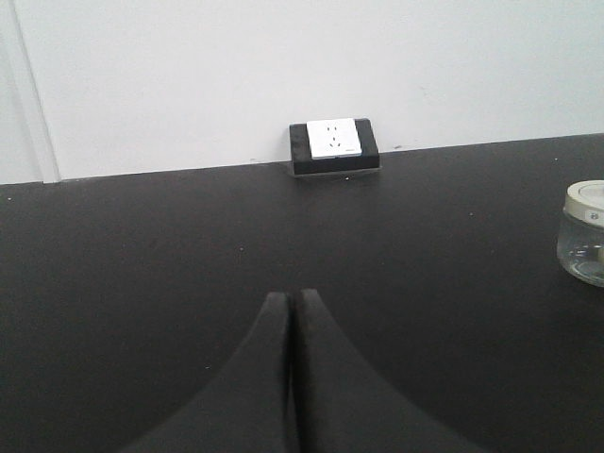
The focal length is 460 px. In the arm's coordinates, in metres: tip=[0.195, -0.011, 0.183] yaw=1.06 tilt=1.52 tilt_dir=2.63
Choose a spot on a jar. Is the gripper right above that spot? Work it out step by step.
Jar: pixel (581, 226)
Where the gripper would land: below the picture
Error right in the picture ≈ 0.251 m
Error up in the picture ≈ 0.263 m
Picture right, in the arm's axes = (cos(yaw), sin(yaw)) = (cos(1.06), sin(1.06)) = (0.489, 0.872)
Picture up, in the arm's axes = (-sin(yaw), cos(yaw)) = (-0.872, 0.489)
Move = error right × picture right + error up × picture up = 0.251 × (0.489, 0.872) + 0.263 × (-0.872, 0.489) = (-0.107, 0.347) m
New position = tip + move = (0.195, -0.011) + (-0.107, 0.347) = (0.088, 0.336) m
Length of the move = √((-0.107)² + 0.347²) = 0.363 m
Lined up (within 0.02 m)? 0.363 ≥ 0.02, so no
